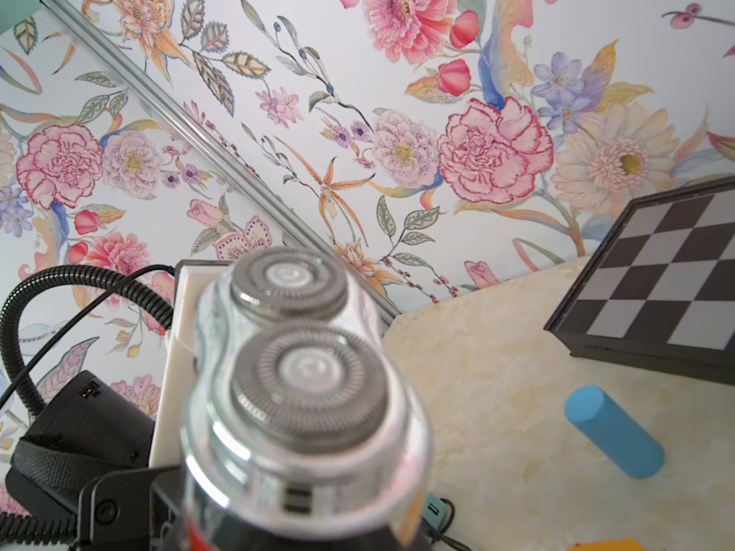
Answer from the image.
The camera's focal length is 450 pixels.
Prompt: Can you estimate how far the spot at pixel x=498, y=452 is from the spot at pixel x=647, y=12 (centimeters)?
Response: 38 centimeters

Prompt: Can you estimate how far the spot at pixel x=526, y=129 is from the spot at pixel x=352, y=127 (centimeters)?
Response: 24 centimeters

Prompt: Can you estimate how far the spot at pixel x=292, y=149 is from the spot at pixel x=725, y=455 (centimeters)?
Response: 66 centimeters

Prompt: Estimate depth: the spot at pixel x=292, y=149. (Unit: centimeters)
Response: 78 centimeters

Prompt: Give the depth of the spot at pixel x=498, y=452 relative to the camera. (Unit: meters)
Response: 0.46 meters

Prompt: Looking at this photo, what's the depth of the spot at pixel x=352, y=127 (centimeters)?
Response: 67 centimeters

